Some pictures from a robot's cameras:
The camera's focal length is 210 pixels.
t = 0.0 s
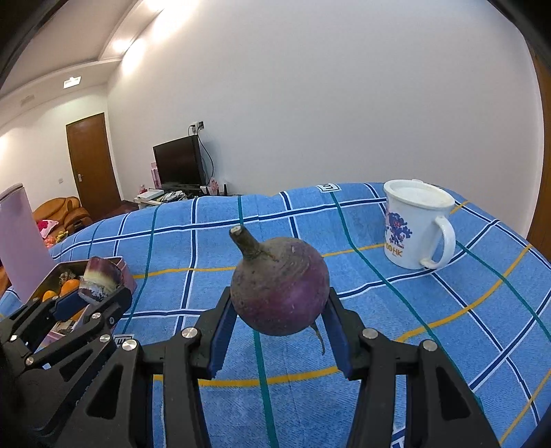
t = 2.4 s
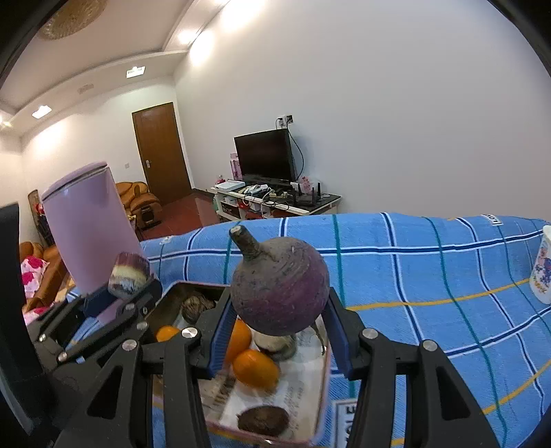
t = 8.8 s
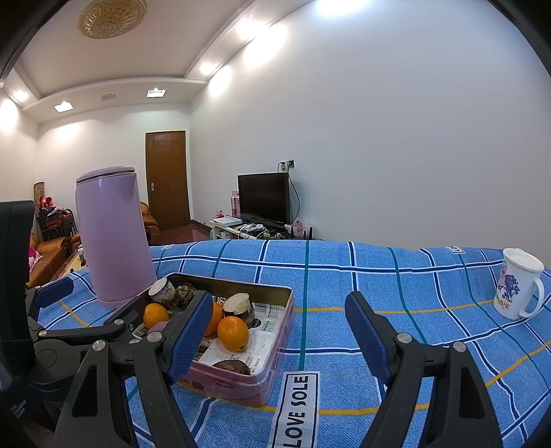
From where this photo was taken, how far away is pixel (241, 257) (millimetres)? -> 373 mm, roughly.
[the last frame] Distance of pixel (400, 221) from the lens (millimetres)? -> I'd estimate 1190 mm.
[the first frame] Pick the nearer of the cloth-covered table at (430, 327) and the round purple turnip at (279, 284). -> Pretty sure it's the round purple turnip.
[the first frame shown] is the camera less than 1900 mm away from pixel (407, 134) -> Yes.
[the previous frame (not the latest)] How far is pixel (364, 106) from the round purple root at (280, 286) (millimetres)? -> About 1413 mm apart.
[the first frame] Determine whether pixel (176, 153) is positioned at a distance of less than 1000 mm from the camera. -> No.
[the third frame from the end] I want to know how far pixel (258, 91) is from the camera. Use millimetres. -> Roughly 1185 mm.
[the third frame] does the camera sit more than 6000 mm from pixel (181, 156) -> No.
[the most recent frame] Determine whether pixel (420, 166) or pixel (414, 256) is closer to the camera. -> Pixel (414, 256) is closest.
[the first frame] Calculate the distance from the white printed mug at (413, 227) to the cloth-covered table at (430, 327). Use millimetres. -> Close to 116 mm.
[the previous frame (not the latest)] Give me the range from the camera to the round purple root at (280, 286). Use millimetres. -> That's 86 mm.
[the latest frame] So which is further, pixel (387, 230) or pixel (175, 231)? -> Pixel (175, 231) is farther.
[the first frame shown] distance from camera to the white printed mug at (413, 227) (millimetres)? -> 212 mm from the camera.
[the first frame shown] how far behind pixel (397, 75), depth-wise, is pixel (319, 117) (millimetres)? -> Roughly 363 mm.
